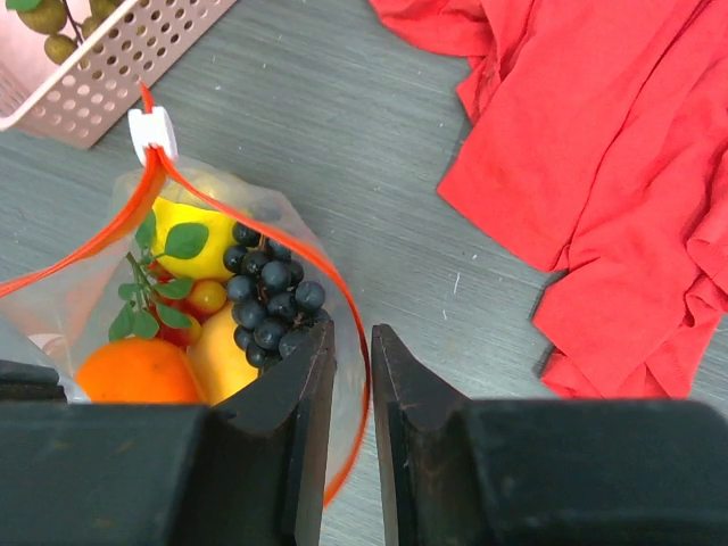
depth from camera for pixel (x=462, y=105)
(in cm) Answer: 35.3
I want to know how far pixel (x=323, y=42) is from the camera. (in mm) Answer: 361
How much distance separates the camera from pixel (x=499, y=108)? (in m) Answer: 0.316
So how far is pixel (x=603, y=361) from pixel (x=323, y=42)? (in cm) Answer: 33.0
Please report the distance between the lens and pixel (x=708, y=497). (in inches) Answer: 1.2
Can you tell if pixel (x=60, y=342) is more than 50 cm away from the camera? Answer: No
